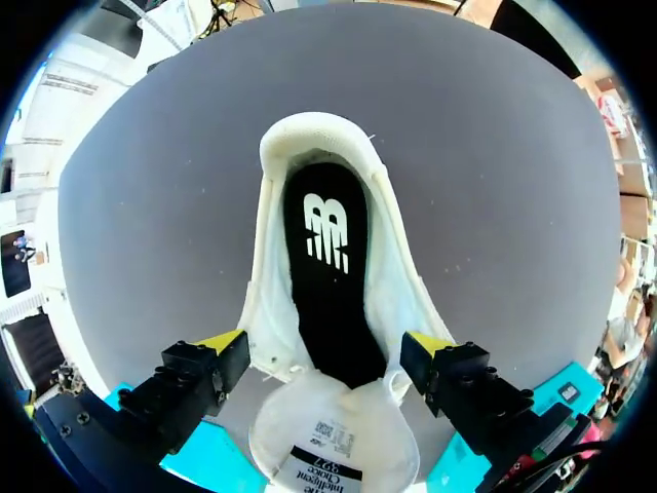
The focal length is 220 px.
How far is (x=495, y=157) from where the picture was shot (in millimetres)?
165

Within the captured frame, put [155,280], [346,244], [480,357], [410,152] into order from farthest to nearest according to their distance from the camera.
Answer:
[155,280]
[410,152]
[346,244]
[480,357]

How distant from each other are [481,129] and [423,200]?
0.118 m

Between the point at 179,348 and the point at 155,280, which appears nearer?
the point at 179,348

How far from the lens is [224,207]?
20.0 cm

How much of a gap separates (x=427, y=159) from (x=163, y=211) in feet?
0.976

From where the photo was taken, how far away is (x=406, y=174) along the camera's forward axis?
180 mm

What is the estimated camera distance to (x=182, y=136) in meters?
0.191

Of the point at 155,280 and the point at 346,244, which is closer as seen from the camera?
the point at 346,244

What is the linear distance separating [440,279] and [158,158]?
14.18 inches

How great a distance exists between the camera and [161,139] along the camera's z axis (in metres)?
0.194

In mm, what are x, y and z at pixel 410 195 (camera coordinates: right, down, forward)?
(76, -51, 183)

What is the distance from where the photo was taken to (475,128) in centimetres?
16.3

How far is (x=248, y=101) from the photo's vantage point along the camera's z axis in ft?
0.590

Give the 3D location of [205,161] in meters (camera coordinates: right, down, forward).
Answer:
(-0.130, -0.097, 0.194)

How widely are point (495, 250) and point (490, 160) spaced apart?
0.315ft

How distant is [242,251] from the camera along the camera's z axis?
8.06 inches

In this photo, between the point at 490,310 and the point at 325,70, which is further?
the point at 490,310

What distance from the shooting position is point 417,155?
6.93 inches

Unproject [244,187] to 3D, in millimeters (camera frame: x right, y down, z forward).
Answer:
(-80, -62, 195)

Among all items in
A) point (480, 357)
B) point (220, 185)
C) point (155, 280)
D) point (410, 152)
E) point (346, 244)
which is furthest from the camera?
point (155, 280)

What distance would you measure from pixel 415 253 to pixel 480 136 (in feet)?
0.499

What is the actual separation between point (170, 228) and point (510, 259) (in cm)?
39.6
